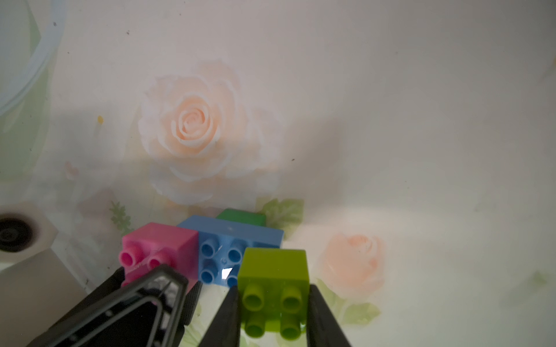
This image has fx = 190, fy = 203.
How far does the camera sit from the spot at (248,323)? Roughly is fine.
8 centimetres.

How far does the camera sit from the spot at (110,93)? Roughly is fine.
17 centimetres.

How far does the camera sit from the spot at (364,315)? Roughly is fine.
15 centimetres.

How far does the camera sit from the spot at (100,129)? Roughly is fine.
17 centimetres.

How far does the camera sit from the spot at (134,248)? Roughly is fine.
10 centimetres.

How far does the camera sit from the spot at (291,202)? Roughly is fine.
15 centimetres.

